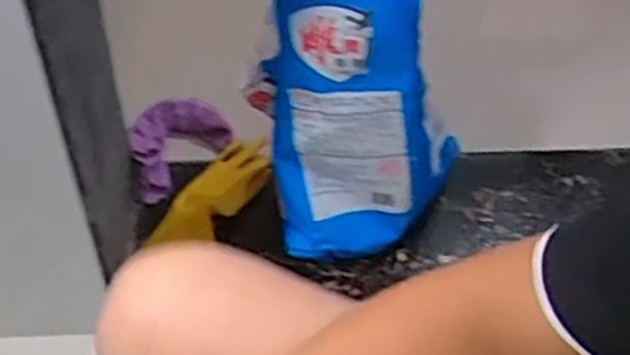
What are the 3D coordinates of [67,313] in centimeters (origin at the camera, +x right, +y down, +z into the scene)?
(-31.9, 17.5, 104.0)

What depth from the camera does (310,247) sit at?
1125mm

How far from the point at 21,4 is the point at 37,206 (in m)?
0.279

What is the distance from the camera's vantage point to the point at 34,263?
3.134 ft

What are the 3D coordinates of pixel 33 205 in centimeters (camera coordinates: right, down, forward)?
(-30.4, 3.0, 86.6)

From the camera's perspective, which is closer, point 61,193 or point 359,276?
point 61,193

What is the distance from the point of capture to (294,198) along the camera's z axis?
1103 millimetres

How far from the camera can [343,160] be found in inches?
40.81

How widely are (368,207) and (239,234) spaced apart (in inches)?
7.21

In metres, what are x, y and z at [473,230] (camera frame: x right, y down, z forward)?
(0.235, 0.078, 1.199)

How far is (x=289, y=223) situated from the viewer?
1123mm

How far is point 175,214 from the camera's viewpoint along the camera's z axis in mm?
1118

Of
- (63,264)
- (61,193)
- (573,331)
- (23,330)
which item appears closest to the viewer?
(573,331)

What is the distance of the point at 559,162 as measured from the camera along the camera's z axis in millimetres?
1331

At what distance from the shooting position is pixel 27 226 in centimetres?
89.5

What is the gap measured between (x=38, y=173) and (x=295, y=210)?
0.390 metres

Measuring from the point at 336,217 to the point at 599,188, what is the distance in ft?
1.515

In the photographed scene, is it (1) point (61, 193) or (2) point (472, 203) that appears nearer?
(1) point (61, 193)

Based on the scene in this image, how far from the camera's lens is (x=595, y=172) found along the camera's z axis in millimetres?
1310

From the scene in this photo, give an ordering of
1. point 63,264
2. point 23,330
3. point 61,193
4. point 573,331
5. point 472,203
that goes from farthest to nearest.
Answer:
point 472,203, point 23,330, point 63,264, point 61,193, point 573,331

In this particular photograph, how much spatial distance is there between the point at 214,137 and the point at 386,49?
0.497m

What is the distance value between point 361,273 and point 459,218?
0.173 metres

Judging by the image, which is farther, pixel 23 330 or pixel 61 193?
pixel 23 330
